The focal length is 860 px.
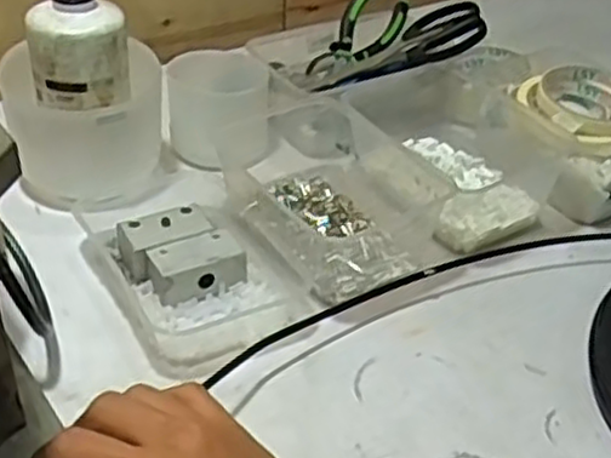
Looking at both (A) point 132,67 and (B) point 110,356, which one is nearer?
(B) point 110,356

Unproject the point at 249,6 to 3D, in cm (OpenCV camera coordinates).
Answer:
(-6.9, -27.2, 105.9)

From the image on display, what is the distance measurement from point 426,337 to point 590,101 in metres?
0.294

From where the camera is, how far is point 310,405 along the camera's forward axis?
520mm

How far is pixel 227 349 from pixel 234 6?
60.2 cm

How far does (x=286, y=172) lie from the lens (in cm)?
73.1

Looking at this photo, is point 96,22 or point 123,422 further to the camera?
point 96,22

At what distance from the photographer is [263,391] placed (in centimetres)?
53.2

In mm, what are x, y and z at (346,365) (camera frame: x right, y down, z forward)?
(26, 88, 552)

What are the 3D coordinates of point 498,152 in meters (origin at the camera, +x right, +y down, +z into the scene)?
(0.171, -0.068, 0.763)

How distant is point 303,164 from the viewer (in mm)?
740

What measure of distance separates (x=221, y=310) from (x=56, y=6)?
9.87 inches

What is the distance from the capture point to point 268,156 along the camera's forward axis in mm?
761

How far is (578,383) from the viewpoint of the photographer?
0.542 metres

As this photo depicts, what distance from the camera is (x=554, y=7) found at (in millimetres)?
1077

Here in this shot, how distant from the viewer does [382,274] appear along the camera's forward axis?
24.41 inches

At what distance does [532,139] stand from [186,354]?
0.342 m

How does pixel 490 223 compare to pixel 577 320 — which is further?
pixel 490 223

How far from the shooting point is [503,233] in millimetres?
655

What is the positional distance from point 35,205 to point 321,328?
0.864 ft

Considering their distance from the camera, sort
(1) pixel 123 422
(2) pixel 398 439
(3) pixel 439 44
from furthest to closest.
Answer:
1. (3) pixel 439 44
2. (2) pixel 398 439
3. (1) pixel 123 422

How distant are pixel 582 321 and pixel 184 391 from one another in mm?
293

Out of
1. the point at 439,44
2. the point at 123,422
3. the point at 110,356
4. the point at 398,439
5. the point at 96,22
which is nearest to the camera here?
the point at 123,422
